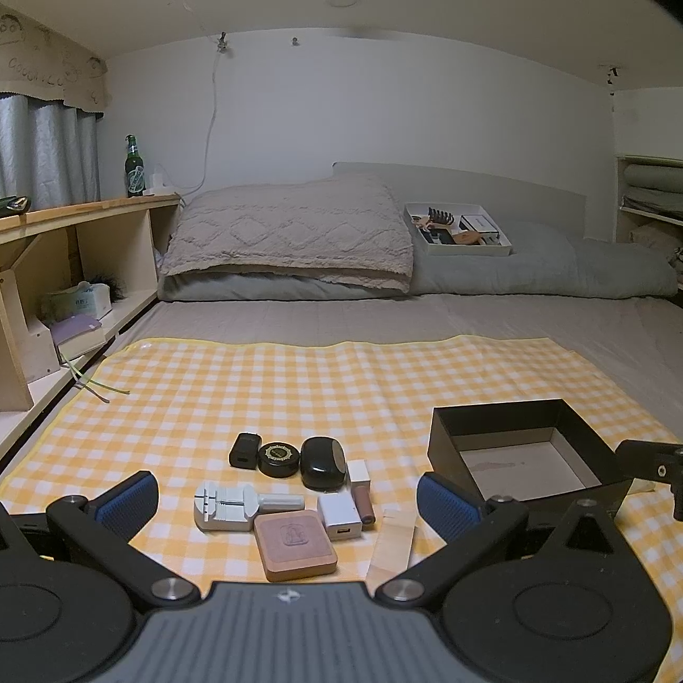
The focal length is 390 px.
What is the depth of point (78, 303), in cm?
83.4
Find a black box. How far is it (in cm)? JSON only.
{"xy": [535, 451], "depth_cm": 44.0}
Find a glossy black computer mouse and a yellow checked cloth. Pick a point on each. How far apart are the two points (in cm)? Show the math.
Glossy black computer mouse: pixel (321, 454), depth ~ 44.0 cm
Yellow checked cloth: pixel (371, 397), depth ~ 61.1 cm
Gap across the image ~ 11.0 cm
Depth gap = 61.1 - 44.0 = 17.1 cm
Distance = sqrt(gap across the image**2 + depth gap**2) = sqrt(11.0**2 + 17.1**2) = 20.3 cm
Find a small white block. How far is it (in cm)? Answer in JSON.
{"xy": [336, 508], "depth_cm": 36.3}
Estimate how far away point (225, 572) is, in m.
0.307
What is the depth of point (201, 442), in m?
0.492
